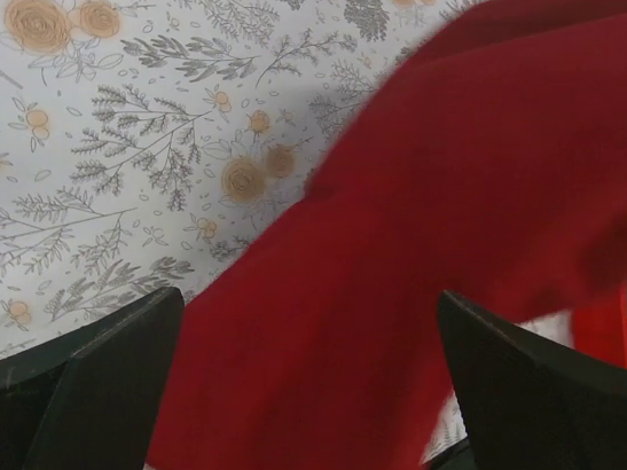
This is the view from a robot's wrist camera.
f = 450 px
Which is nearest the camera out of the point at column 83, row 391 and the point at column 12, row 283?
The point at column 83, row 391.
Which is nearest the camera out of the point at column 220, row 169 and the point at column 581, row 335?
The point at column 220, row 169.
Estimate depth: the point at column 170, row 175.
It's 14.0 inches away.
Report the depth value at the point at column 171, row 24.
14.1 inches or so.
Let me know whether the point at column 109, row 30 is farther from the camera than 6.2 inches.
Yes.
